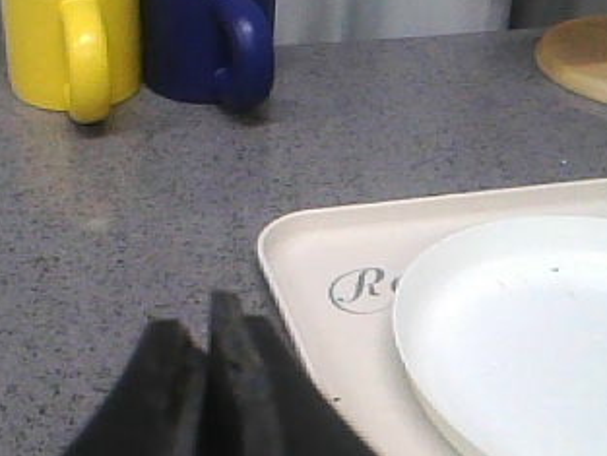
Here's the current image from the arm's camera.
**please estimate depth for point (561,439)**
~14.6 inches

**how far apart point (404,350) and point (20,359)**
~6.2 inches

**please estimate depth for point (495,330)**
~16.6 inches

**Looking at this photo, what's the depth of point (470,142)?**
~22.6 inches

